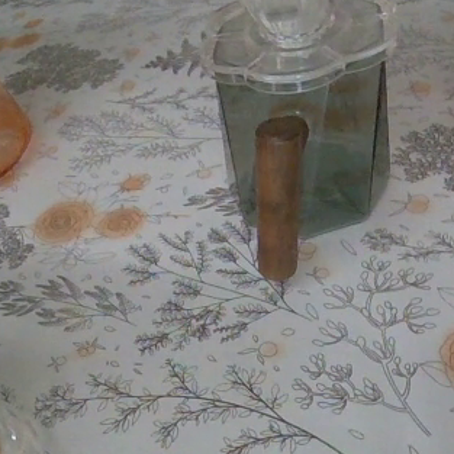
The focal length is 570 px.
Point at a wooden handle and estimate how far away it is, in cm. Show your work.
Position in the image: (280, 135)
Edges: (257, 198), (299, 198)
Span in pixels = 299 - 257 = 42 px
True span ~ 1.8 cm
Depth = focal length * true span / span in pixels = 570 * 1.8 / 42 = 24.4 cm
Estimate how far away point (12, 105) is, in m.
0.416
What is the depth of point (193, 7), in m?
0.545
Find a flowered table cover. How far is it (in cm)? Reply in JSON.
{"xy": [447, 347], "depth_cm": 25.6}
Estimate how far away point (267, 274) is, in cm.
28.2
